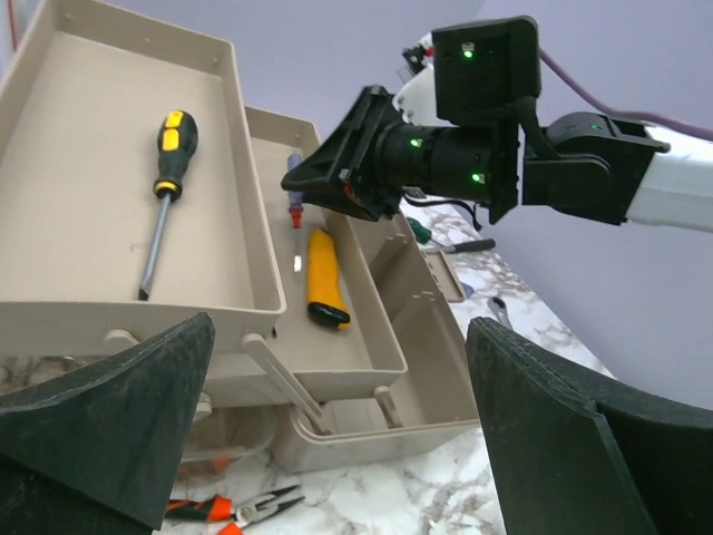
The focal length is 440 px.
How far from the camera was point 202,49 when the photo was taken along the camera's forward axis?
47.2cm

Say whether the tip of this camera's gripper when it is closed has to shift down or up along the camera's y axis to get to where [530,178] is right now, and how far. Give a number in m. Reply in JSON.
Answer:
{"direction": "up", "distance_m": 0.082}

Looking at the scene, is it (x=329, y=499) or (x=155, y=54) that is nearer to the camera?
(x=329, y=499)

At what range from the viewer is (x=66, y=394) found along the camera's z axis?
3.21 inches

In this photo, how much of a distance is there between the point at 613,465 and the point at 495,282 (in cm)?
77.3

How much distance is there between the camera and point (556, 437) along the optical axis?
0.082 m

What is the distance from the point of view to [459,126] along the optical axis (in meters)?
0.310

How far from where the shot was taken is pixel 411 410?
0.523m

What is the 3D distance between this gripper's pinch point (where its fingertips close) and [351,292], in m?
0.285

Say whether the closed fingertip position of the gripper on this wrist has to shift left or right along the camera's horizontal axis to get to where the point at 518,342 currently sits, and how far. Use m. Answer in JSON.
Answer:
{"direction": "right", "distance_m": 0.047}

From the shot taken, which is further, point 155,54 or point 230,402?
point 155,54

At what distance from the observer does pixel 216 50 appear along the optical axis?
477 mm

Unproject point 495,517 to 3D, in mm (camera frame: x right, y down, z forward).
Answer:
(149, 269, 476)

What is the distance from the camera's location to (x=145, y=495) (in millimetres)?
103

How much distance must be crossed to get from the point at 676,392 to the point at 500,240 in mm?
398

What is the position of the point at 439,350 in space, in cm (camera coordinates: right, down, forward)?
(9.5, 9.2, 51.8)

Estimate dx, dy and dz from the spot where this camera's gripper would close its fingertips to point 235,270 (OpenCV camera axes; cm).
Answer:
(-8.1, -2.1, 16.0)

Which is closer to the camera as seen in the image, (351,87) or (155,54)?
(155,54)

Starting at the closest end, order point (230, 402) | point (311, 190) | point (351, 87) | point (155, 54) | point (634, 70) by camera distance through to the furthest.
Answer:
point (230, 402), point (311, 190), point (155, 54), point (634, 70), point (351, 87)

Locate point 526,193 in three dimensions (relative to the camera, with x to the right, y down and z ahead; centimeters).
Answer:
(11.4, -5.4, 29.8)

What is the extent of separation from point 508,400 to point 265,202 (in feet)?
1.368

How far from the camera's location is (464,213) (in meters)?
0.950

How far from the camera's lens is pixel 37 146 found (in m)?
0.313

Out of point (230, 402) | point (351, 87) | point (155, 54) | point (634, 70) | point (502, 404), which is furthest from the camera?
point (351, 87)

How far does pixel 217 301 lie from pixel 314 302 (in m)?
0.113

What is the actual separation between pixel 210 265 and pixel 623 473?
0.282 m

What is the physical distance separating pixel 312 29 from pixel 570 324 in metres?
0.687
